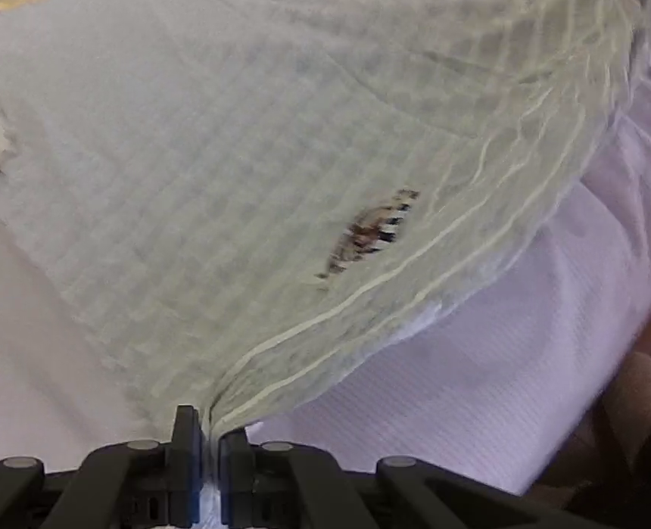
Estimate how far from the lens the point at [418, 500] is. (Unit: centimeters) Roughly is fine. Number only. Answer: 8
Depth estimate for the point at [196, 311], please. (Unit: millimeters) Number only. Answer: 292
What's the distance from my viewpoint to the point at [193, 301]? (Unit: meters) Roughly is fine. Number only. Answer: 0.29
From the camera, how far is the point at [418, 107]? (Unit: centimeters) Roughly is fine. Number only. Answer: 33
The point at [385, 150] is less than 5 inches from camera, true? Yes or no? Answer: No
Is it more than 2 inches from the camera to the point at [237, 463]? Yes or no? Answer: Yes
